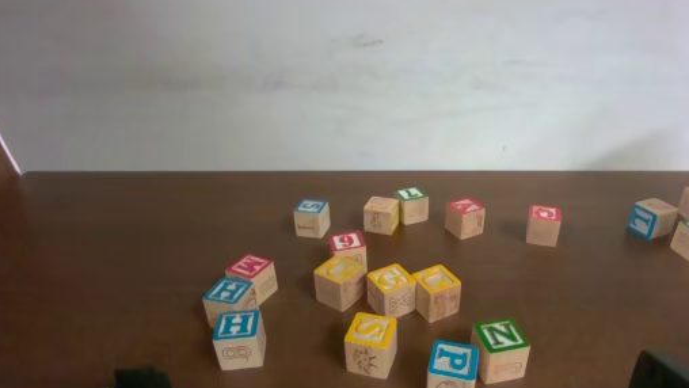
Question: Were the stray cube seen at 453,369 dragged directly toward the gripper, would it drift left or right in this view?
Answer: left

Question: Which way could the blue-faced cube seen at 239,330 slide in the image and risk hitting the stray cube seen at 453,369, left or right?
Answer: right

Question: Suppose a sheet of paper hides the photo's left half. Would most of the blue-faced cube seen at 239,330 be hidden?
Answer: yes

